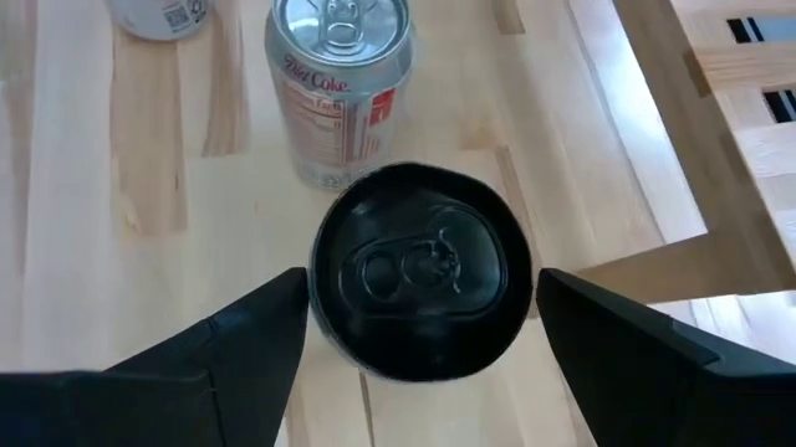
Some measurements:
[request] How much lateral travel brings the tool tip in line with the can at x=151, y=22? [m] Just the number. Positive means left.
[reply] 0.167
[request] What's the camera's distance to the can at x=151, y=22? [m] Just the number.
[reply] 0.256
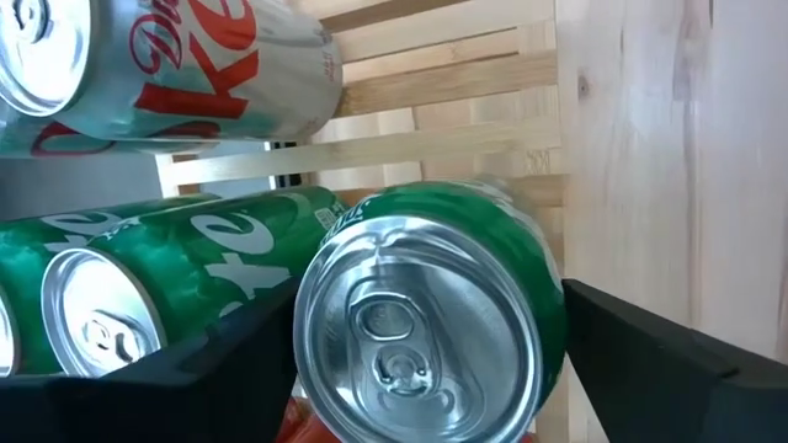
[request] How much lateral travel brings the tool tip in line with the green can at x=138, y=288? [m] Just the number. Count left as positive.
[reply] 0.081
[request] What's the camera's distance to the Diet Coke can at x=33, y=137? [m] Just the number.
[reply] 0.145
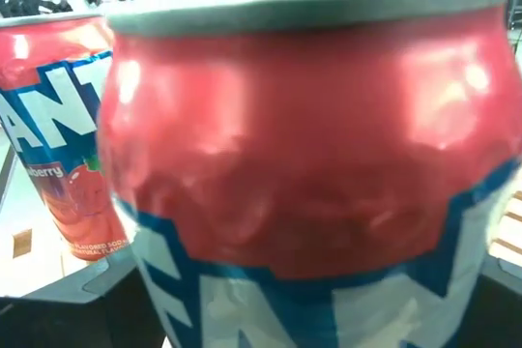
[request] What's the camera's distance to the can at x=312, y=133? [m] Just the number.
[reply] 0.042
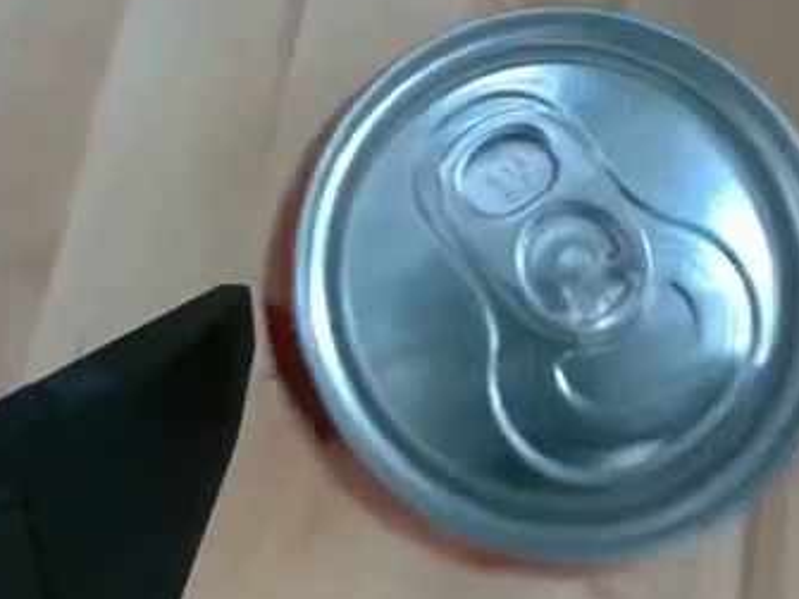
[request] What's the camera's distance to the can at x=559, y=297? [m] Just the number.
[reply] 0.076
